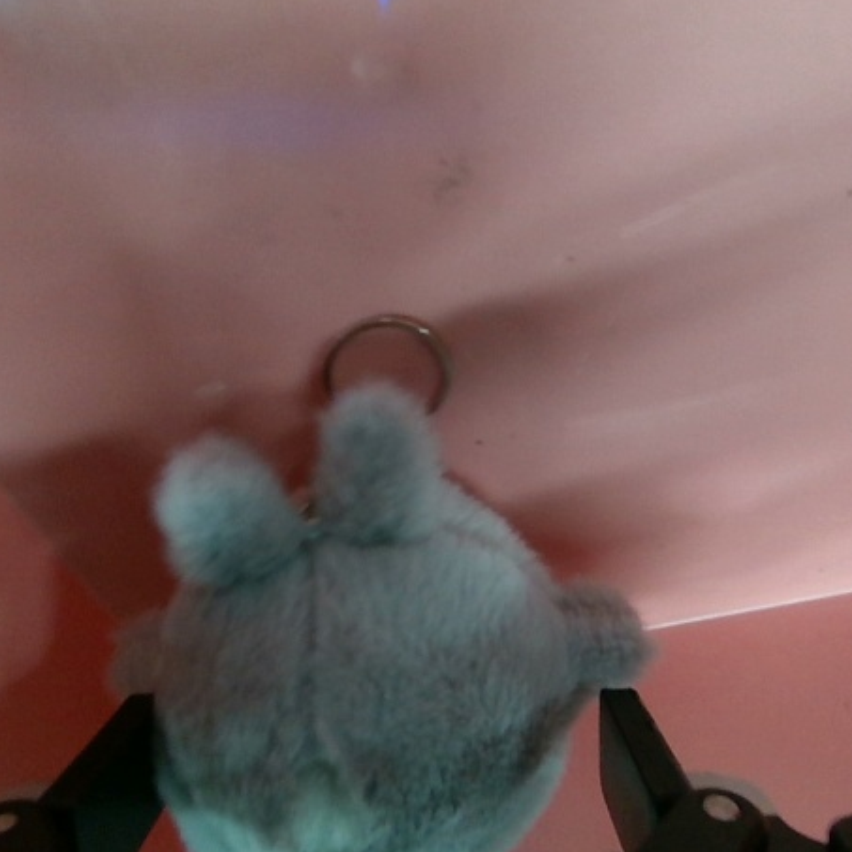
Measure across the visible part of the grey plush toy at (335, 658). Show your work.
Physical span ~ 7.9 cm
Opposite edges: (176, 821), (485, 506)
Span in the image = sqrt((485 - 176)**2 + (821 - 506)**2) = 441 px
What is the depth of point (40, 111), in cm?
11.1
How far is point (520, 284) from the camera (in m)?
0.130
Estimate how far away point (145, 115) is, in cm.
11.2
